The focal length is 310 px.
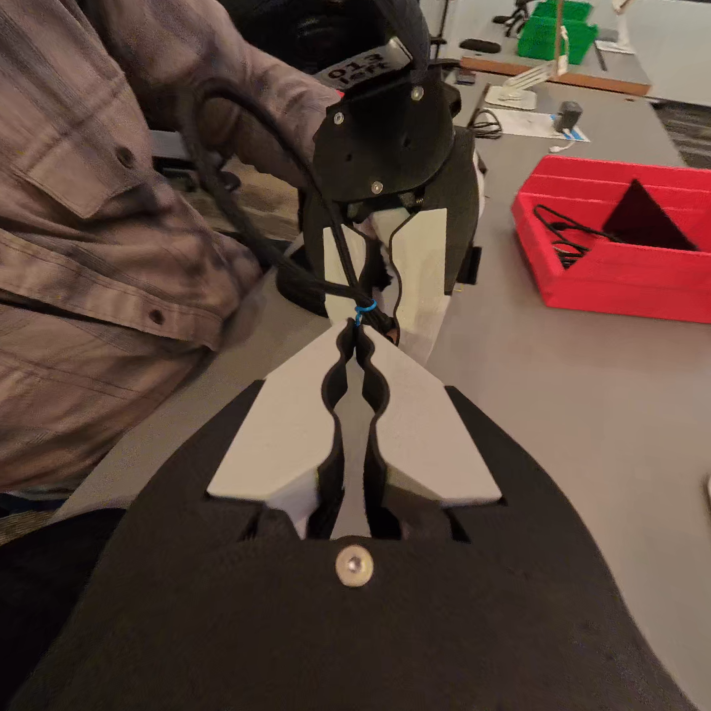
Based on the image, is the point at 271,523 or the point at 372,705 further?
the point at 271,523

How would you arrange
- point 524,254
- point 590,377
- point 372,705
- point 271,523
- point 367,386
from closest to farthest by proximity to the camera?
point 372,705
point 271,523
point 367,386
point 590,377
point 524,254

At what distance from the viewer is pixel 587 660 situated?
4.1 centimetres

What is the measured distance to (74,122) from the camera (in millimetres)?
198

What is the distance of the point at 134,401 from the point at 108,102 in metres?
0.223

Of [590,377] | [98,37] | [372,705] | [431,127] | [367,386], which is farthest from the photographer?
[590,377]

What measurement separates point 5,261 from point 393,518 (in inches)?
11.80

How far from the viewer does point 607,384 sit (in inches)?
13.10

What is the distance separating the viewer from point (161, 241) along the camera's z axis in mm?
266

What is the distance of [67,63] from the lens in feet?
0.627

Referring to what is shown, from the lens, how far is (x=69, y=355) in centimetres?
20.6

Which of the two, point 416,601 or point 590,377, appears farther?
point 590,377

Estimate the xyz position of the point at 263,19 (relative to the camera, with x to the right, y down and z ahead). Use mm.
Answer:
(-25, -93, 85)

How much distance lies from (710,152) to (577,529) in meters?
4.532

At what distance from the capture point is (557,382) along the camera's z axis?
1.086 feet

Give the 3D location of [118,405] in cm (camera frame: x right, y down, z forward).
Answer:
(-19.4, 4.1, 25.1)

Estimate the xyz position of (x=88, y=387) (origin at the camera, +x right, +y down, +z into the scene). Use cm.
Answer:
(-19.5, 2.4, 22.4)

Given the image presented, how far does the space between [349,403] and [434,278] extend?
0.590ft

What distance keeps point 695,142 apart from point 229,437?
4.698 metres

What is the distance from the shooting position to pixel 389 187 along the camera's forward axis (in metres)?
0.150

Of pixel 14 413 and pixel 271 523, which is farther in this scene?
pixel 14 413

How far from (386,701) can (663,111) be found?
214.74 inches

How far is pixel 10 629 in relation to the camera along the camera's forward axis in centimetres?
18.0
